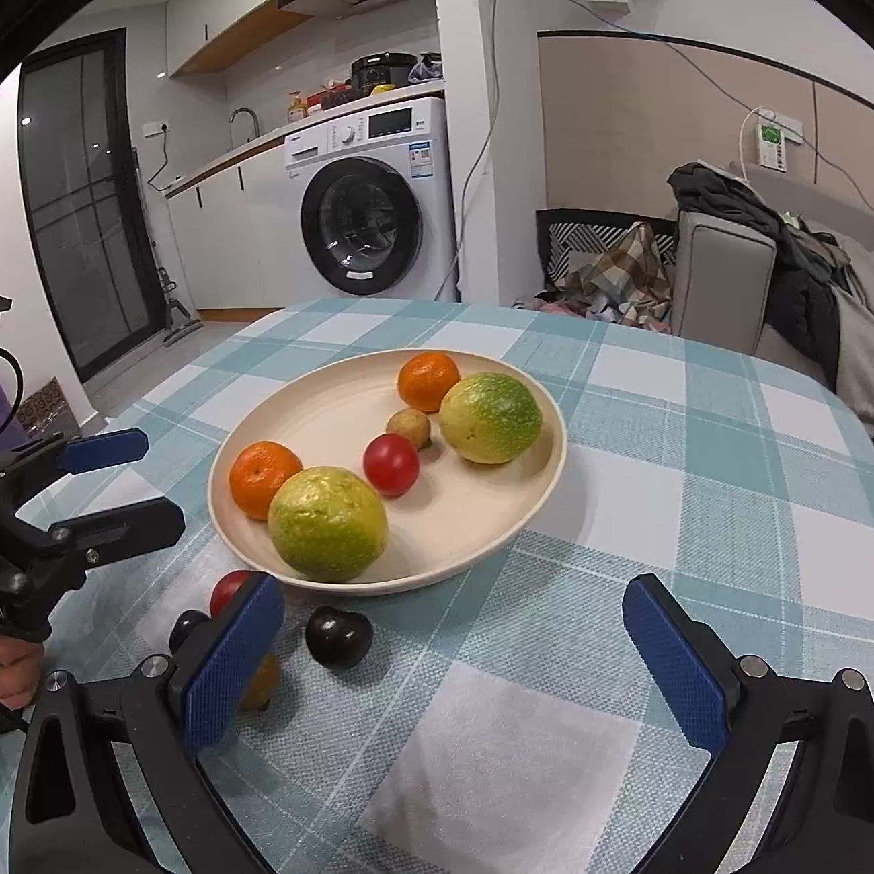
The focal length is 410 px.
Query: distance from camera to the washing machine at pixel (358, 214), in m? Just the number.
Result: 1.253
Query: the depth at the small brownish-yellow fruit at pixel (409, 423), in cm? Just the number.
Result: 21.9
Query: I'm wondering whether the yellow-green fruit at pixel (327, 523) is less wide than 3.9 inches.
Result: yes
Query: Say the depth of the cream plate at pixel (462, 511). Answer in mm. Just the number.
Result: 200
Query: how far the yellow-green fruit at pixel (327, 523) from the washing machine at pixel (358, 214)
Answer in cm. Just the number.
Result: 147.4
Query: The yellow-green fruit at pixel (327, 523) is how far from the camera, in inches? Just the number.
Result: 5.7
